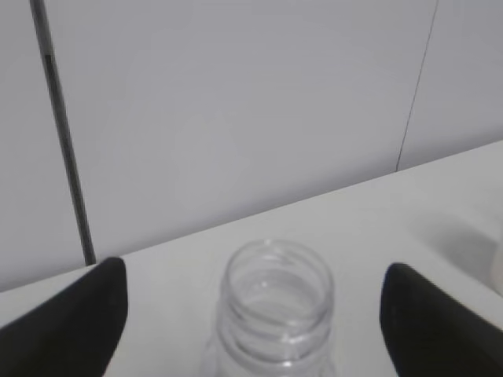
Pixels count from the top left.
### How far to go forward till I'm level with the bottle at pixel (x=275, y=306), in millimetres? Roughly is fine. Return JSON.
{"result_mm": 146}

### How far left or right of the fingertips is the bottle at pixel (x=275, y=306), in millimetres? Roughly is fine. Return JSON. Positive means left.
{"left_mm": -16}

